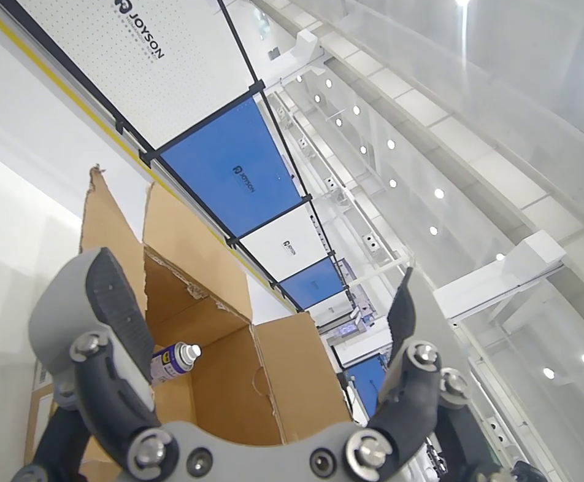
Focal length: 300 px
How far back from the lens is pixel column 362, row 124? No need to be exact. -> 702 centimetres
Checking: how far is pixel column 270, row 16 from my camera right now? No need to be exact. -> 740 centimetres
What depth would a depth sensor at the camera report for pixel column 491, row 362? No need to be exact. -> 594 centimetres
